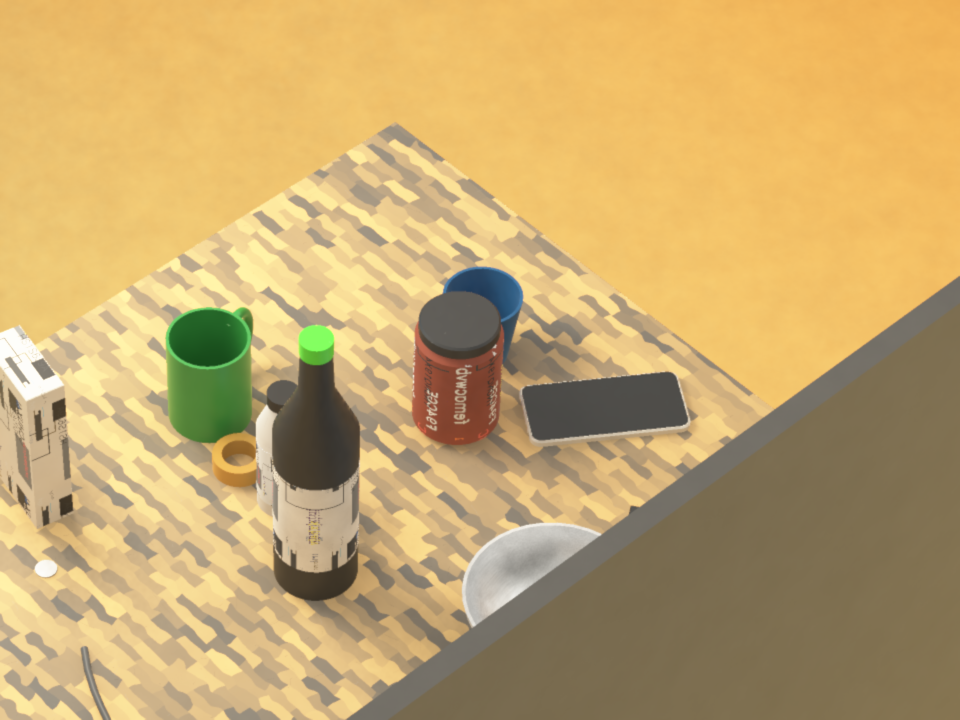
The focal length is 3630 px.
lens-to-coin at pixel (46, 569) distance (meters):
3.2
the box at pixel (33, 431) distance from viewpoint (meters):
3.2
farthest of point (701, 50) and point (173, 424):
point (701, 50)
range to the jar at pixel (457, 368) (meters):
3.3
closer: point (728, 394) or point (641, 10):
point (728, 394)
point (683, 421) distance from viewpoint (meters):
3.4
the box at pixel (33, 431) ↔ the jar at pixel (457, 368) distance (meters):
0.4
